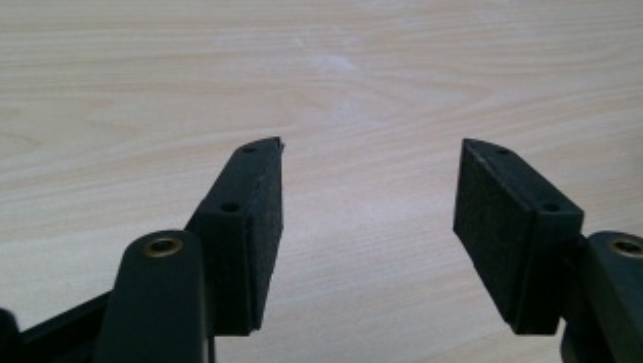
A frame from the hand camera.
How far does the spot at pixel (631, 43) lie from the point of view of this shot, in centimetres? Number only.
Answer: 32.9
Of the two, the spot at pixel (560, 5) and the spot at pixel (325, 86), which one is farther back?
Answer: spot at pixel (560, 5)
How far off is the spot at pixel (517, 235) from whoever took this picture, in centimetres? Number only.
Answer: 8.2
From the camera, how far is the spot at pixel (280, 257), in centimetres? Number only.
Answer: 18.4
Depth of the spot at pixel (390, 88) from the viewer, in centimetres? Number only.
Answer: 25.6
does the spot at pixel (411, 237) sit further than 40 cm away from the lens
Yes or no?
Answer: No
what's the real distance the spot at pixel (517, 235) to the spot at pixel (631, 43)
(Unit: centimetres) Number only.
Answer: 34.1
